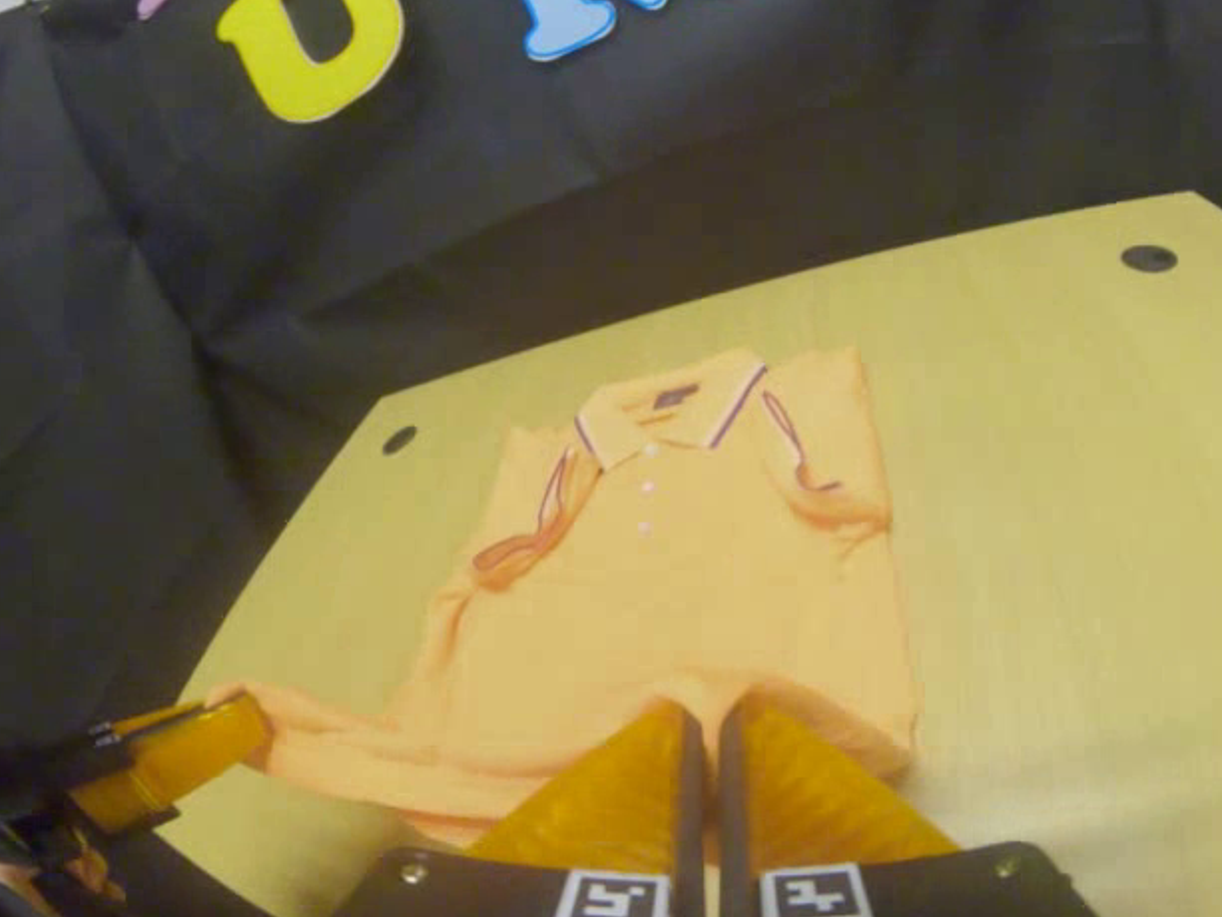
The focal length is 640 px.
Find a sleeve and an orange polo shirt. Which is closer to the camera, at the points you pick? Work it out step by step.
Sleeve: pixel (812, 397), depth ~ 45.2 cm
Orange polo shirt: pixel (678, 567), depth ~ 38.0 cm
Compare the depths: 38.0 < 45.2
Closer: orange polo shirt
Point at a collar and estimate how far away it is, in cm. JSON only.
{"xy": [670, 407], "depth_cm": 52.1}
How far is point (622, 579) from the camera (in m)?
0.387
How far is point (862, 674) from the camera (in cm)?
27.7
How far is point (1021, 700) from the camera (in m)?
0.233
